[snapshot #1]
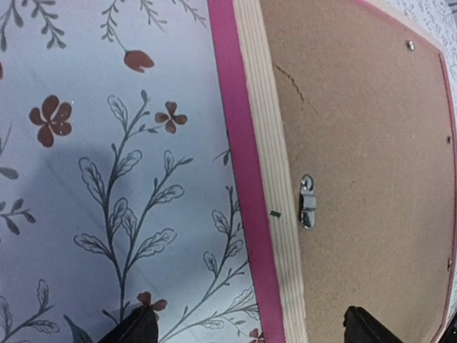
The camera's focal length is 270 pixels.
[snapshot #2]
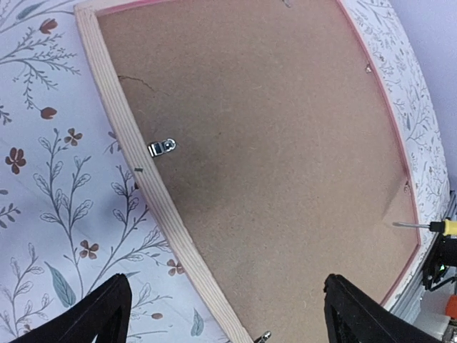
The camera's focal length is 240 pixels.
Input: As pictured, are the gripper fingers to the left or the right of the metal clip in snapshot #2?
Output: Right
